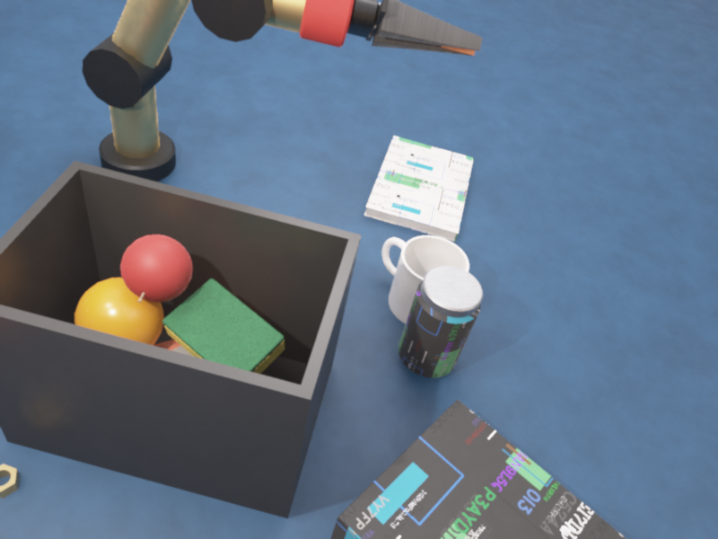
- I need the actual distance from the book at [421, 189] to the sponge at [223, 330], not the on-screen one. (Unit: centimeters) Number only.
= 52
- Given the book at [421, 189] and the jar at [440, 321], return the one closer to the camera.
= jar
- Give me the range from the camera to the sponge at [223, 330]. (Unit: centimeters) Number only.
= 61
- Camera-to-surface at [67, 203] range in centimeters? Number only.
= 62
